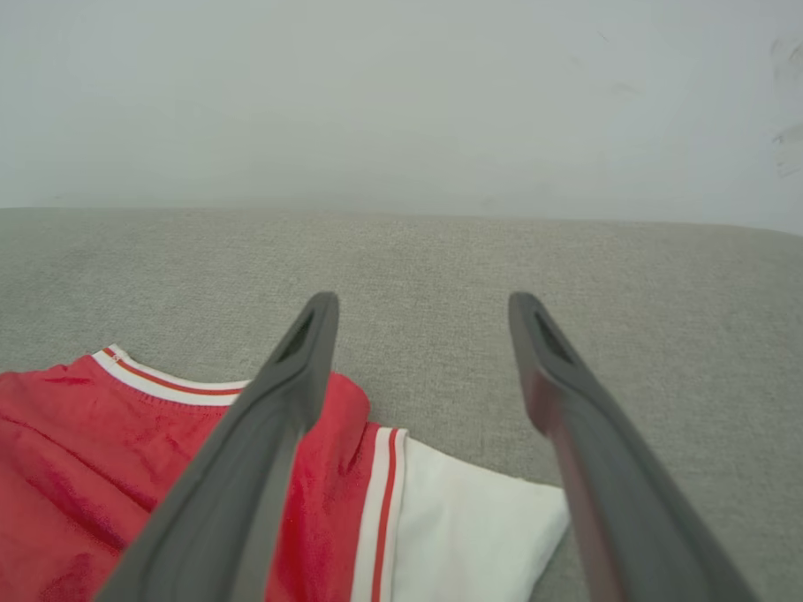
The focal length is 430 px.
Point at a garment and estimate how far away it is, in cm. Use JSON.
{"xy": [9, 497], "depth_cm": 18.4}
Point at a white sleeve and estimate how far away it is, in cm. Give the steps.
Position in the image: (484, 521)
Edges: (398, 519), (562, 534)
Size in pixels = √((562 - 398)² + (534 - 519)²) = 165 px
True size ≈ 7.4 cm
Distance = focal length · true size / size in pixels = 430 · 7.4 / 165 = 19.3 cm
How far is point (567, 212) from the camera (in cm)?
58.2
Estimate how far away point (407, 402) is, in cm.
24.5
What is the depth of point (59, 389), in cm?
25.7
